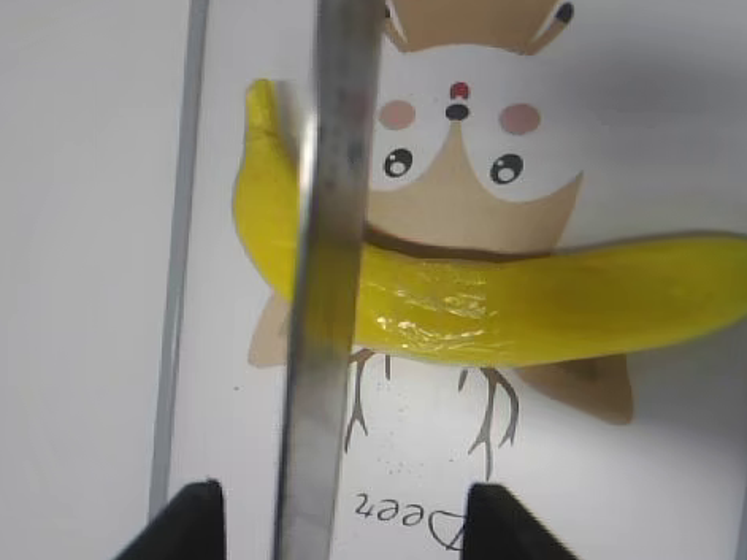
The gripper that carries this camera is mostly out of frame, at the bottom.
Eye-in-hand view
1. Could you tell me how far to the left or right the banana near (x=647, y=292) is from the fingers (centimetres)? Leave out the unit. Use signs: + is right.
+9.0
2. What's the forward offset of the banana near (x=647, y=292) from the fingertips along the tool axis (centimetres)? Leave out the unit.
11.4
